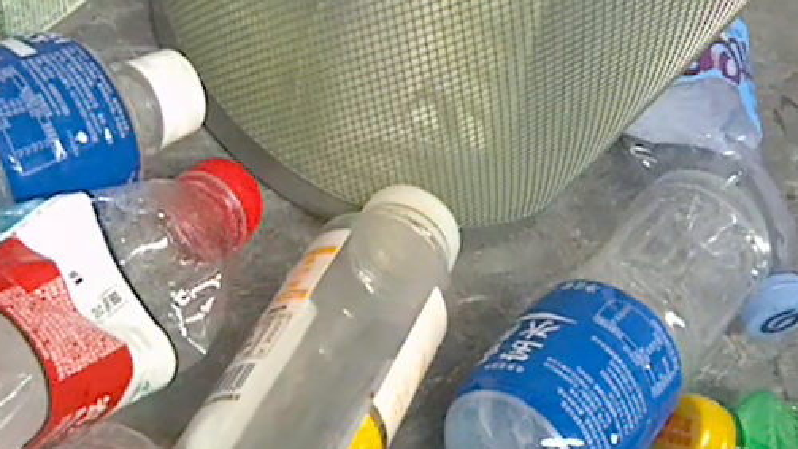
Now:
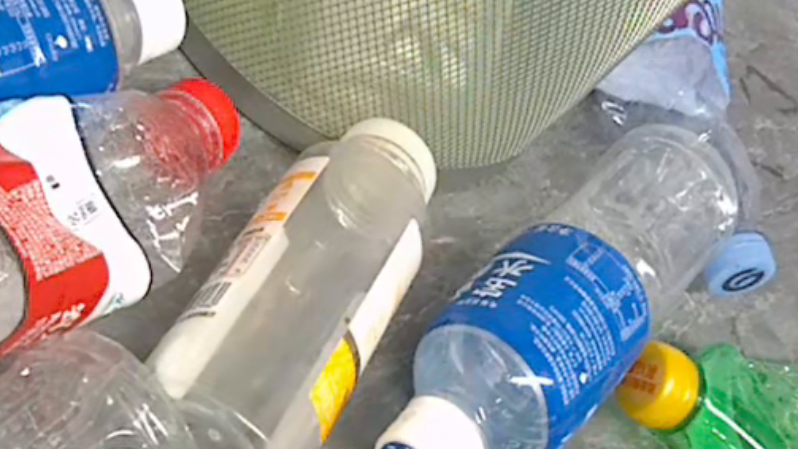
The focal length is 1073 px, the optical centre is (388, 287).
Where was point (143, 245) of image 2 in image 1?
[168, 330]
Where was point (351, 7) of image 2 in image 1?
[372, 78]
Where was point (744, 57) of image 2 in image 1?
[778, 88]
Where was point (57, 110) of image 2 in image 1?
[79, 206]
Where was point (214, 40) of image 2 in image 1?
[237, 117]
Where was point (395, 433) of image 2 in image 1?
out of view
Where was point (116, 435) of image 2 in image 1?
out of view
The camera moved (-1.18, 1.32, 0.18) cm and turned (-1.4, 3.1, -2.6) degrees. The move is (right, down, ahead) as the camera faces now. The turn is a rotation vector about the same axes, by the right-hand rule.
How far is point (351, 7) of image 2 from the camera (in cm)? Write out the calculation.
Match in image 1: (372, 78)
Lens distortion: small, but non-square pixels can throw off triangulation
Depth by eye ≈ 38.2 cm
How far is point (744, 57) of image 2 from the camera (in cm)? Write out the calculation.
Match in image 1: (778, 88)
Lens distortion: small, but non-square pixels can throw off triangulation
Depth by eye ≈ 65.5 cm
